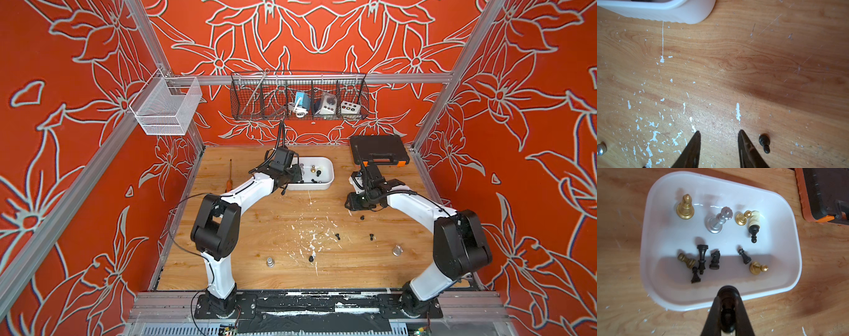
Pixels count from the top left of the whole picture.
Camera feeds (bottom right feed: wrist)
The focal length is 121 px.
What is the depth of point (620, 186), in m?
0.189
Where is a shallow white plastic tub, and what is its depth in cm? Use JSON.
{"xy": [644, 242], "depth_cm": 12.9}
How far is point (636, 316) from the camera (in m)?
0.164
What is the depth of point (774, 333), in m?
0.239
